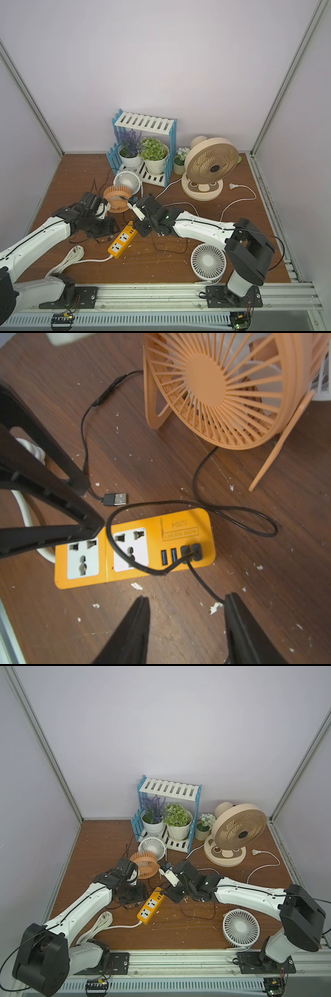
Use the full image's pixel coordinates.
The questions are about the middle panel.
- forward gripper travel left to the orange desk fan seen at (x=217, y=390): 0.095 meters.
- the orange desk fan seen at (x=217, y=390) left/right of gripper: Right.
